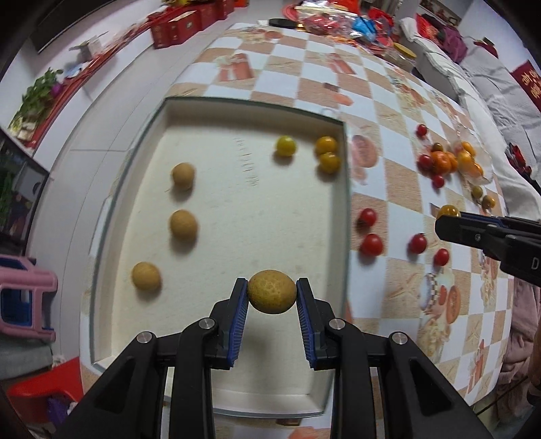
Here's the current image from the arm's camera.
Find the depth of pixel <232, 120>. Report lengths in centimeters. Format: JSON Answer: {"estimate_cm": 21.4}
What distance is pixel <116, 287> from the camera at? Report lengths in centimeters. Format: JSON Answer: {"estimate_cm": 15.4}
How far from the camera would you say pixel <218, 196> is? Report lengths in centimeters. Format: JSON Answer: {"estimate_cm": 18.9}
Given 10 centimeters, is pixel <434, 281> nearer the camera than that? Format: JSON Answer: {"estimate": false}
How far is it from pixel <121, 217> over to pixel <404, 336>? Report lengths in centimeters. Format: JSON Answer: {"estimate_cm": 22.3}
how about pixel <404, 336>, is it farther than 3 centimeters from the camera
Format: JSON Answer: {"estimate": true}
